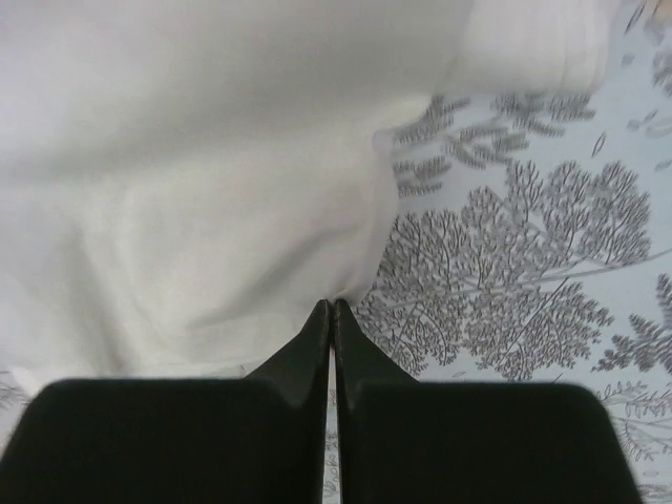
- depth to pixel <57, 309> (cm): 16.8
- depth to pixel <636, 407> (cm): 20.3
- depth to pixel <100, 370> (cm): 17.9
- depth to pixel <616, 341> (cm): 18.2
